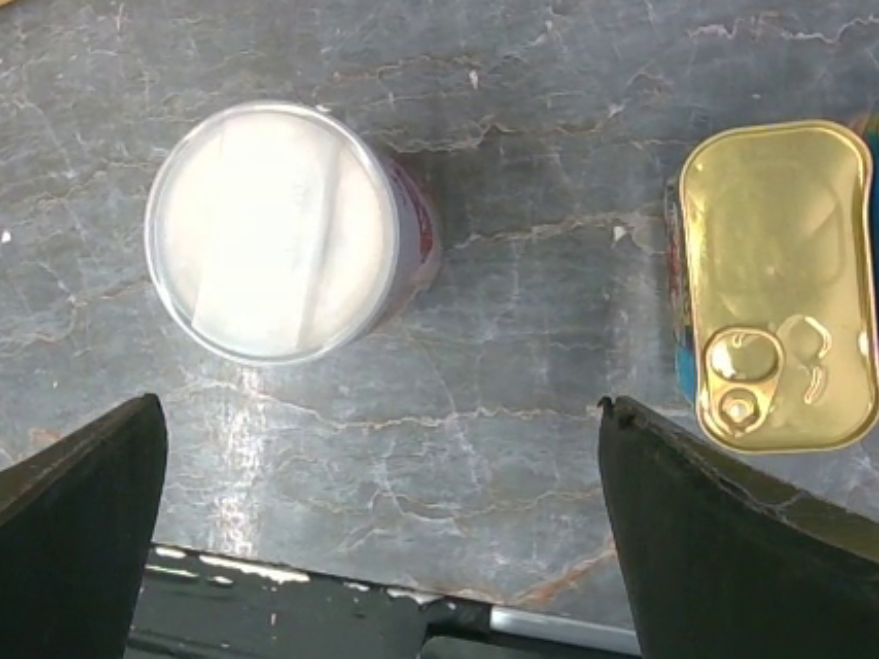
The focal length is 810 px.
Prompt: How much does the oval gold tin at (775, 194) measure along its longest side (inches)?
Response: 3.9

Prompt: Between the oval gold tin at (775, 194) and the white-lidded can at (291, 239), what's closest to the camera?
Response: white-lidded can

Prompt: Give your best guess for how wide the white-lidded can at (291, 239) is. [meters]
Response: 0.067

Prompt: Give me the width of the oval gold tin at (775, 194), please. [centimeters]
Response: 5.2

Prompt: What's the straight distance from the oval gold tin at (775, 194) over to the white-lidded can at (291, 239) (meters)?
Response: 0.150

